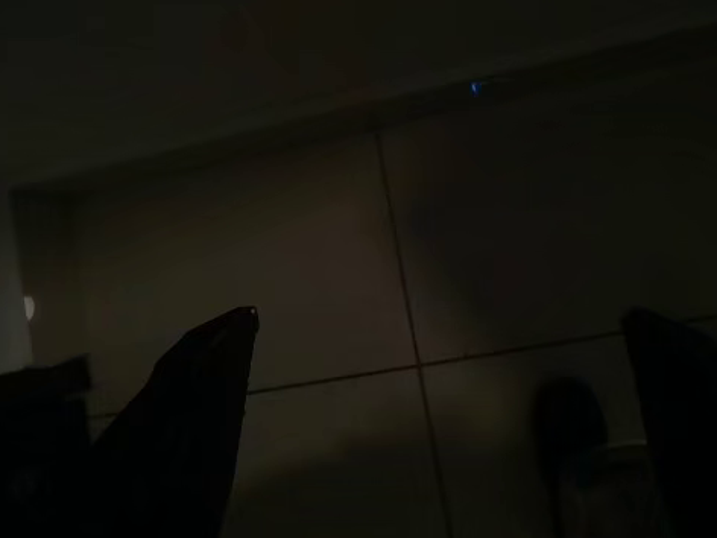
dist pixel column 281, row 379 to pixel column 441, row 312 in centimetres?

19 cm

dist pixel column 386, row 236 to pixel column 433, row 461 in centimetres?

24 cm

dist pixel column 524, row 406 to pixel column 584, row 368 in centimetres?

7 cm

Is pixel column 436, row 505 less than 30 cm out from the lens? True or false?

False

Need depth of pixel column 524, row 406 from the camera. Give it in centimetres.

62 cm

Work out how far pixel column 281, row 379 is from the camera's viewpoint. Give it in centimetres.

68 cm

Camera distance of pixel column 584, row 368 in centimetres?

61 cm

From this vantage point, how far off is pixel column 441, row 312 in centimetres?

63 cm

